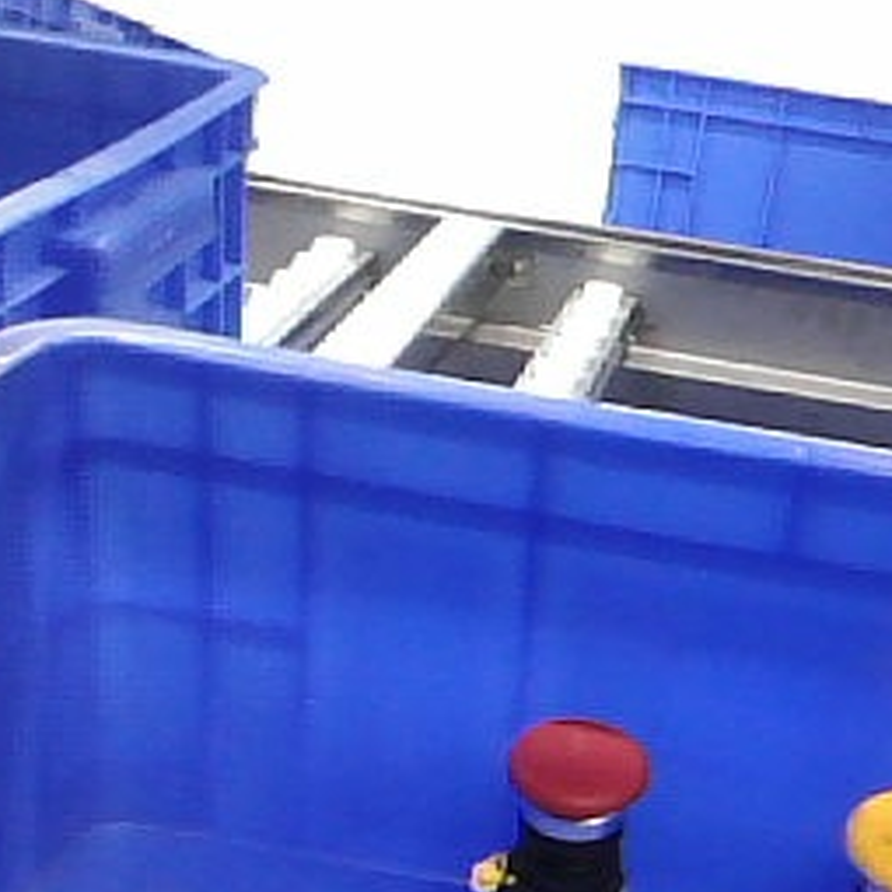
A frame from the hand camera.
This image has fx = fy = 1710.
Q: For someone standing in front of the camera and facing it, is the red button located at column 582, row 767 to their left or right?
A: left
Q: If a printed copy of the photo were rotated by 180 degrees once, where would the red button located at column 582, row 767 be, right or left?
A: left
